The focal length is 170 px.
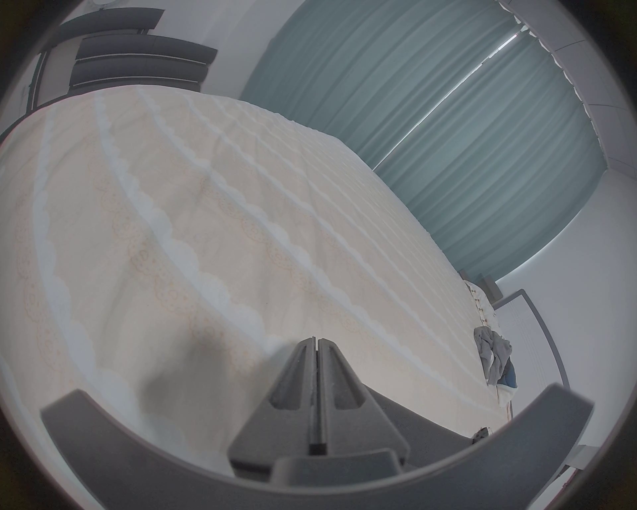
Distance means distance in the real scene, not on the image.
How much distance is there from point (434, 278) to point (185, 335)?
1.886 ft

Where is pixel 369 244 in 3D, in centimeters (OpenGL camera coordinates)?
(8.5, 1.9, -27.7)

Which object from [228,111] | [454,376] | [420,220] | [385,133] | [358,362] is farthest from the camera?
[420,220]

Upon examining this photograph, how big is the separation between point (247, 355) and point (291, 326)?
1.46 inches

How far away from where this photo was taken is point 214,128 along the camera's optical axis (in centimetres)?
19.7

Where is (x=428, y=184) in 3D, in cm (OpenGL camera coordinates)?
(91.0, 58.6, -120.7)

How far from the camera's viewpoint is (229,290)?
10.2 centimetres

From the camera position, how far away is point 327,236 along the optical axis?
210mm

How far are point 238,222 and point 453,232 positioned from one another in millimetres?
1748

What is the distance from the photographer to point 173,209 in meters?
0.10

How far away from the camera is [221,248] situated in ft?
0.37

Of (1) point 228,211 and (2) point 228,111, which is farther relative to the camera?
(2) point 228,111

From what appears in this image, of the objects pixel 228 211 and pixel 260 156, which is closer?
pixel 228 211

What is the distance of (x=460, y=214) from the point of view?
1.20 meters

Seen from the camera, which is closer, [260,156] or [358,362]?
[358,362]

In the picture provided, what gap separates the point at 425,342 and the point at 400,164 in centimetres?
143.1

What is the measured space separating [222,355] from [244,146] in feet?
0.87

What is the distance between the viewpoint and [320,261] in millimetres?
175

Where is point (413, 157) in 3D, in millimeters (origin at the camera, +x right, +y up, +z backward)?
(769, 792, -1155)

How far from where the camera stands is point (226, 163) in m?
0.17

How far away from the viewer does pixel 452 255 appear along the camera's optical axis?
4.601ft

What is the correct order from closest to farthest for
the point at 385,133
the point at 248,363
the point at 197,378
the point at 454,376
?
the point at 197,378
the point at 248,363
the point at 454,376
the point at 385,133

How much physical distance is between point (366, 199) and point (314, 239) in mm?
310
